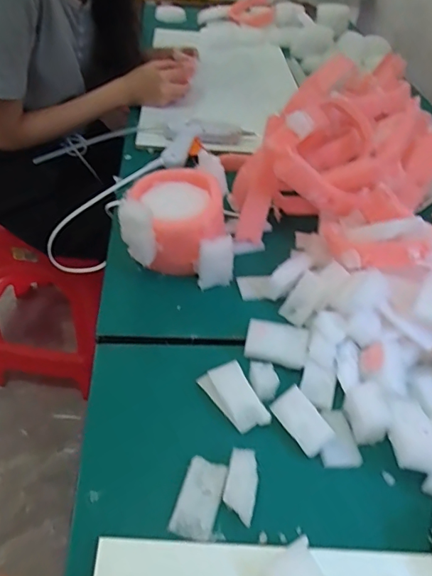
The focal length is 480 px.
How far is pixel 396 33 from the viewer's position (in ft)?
4.85

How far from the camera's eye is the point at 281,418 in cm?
40.6

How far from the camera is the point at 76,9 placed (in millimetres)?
745

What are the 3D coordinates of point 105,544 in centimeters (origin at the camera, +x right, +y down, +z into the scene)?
(-7.5, 17.2, 32.7)

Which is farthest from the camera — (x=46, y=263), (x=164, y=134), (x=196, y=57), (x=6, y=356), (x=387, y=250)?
(x=6, y=356)

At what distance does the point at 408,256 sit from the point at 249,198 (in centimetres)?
19.4

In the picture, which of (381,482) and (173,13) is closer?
(381,482)

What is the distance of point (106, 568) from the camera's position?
0.32m

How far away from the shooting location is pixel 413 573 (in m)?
0.33

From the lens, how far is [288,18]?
120.1cm

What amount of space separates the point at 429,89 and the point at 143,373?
1.32 m

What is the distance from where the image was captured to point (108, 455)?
0.38 metres

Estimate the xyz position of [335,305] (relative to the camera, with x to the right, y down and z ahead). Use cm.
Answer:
(11.5, 1.6, 47.1)

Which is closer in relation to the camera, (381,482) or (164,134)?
(381,482)

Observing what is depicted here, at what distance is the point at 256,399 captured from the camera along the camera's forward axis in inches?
16.04

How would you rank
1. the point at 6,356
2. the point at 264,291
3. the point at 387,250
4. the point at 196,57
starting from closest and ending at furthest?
the point at 387,250
the point at 264,291
the point at 196,57
the point at 6,356

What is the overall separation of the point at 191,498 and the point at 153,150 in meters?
0.52

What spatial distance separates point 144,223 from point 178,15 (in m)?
0.99

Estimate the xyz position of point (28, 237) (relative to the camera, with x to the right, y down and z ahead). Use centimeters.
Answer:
(-38.0, -10.2, 94.3)

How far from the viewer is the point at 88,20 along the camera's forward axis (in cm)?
79.4

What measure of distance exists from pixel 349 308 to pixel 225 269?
5.22 inches

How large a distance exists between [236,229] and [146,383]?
0.761ft
